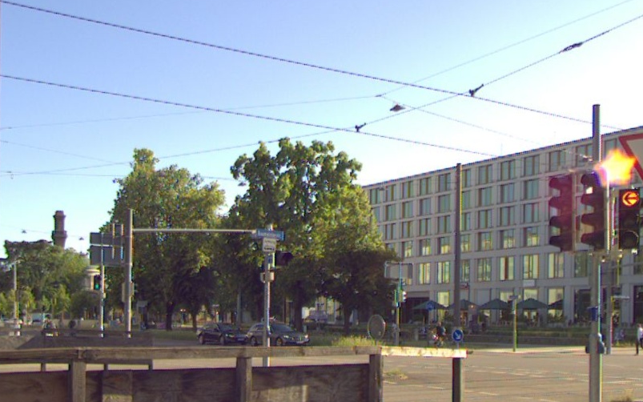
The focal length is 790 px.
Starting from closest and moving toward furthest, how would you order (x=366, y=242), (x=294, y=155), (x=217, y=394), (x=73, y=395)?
1. (x=73, y=395)
2. (x=217, y=394)
3. (x=366, y=242)
4. (x=294, y=155)

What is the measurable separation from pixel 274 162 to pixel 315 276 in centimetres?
1238

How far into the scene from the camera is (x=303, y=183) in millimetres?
68208

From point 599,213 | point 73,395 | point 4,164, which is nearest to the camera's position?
point 73,395

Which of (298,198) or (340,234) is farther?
(298,198)

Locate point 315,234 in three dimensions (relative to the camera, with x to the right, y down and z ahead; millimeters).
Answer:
(-500, 2482, 61367)

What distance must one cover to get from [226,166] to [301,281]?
41.4 feet

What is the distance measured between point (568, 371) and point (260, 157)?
47.5 meters

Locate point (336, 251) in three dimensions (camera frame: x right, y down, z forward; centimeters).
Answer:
(102, 373, 5982)

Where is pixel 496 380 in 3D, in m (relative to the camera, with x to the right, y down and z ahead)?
(3.95, 3.94, 18.14)

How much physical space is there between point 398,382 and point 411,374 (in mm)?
2404

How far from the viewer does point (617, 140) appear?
38.8ft

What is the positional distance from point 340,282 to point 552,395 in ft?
150

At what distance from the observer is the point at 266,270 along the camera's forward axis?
239 feet

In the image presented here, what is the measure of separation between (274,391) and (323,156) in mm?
61105

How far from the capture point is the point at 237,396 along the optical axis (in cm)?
624

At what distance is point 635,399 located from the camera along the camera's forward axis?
1380cm

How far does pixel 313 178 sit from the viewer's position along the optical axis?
68342mm

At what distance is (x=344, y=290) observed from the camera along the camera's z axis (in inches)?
2436

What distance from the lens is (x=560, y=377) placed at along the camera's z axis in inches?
762

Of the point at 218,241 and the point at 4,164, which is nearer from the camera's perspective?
the point at 4,164

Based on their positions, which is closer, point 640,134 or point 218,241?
point 640,134

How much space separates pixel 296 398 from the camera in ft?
22.0
